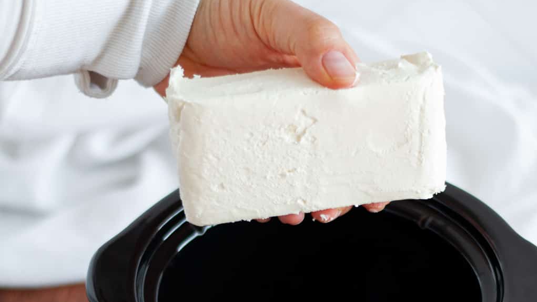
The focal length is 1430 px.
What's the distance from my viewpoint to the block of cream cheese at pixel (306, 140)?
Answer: About 0.603 m from the camera.
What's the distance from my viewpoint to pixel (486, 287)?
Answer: About 0.657 m from the camera.
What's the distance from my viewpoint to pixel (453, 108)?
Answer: About 0.927 m from the camera.
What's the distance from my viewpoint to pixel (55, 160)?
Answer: About 0.898 m from the camera.
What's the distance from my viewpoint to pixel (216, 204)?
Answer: About 0.616 m from the camera.
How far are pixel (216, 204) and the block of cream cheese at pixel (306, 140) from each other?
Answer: Roughly 0.049 m.
